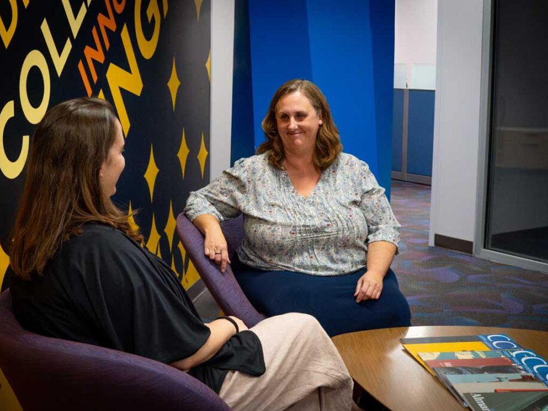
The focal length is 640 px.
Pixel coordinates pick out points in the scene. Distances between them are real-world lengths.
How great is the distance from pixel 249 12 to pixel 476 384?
2.49m

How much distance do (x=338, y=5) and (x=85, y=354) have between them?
287cm

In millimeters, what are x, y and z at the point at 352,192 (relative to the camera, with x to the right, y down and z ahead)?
(320, -51, 2620)

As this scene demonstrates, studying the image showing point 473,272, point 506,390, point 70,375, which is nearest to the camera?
point 70,375

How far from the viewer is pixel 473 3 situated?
494 cm

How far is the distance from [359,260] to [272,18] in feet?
5.32

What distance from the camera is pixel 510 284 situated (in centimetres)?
444

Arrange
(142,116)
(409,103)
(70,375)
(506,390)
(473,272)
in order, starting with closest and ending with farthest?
(70,375), (506,390), (142,116), (473,272), (409,103)

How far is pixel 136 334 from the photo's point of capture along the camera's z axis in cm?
140

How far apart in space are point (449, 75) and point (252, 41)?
222cm

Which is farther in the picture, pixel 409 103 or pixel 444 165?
pixel 409 103

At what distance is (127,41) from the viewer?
280 cm

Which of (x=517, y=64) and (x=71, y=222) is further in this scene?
(x=517, y=64)

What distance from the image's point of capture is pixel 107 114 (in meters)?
1.46

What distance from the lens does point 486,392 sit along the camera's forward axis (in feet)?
5.49

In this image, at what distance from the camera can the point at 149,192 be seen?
3.18 meters

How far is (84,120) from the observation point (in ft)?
4.68

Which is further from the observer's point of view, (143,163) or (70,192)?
(143,163)

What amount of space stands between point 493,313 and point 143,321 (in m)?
2.90

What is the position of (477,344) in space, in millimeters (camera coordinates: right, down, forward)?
(637, 434, 2017)

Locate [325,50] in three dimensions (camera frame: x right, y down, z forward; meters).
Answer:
(0.29, -0.87, 3.63)

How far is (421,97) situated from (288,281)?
758 cm

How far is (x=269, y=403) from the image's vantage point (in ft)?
5.46
